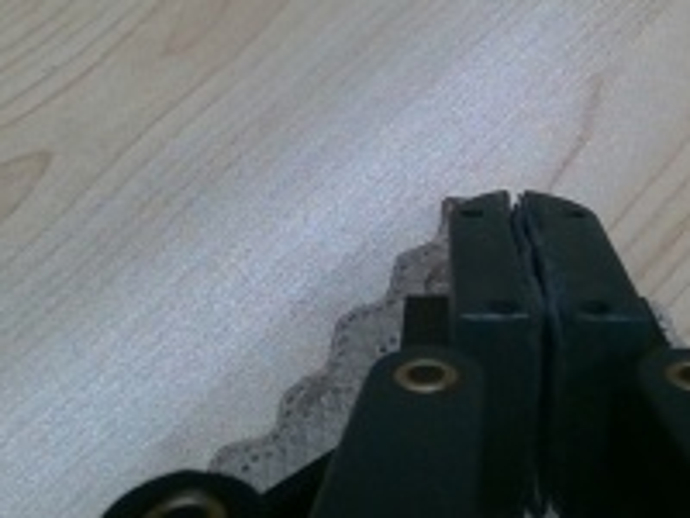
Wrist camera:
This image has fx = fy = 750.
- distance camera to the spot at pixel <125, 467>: 0.13 m
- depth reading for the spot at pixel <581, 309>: 0.08 m
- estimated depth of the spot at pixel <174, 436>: 0.13 m
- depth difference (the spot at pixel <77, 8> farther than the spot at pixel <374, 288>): 0.02 m
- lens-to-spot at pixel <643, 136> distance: 0.13 m
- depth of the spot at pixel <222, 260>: 0.13 m
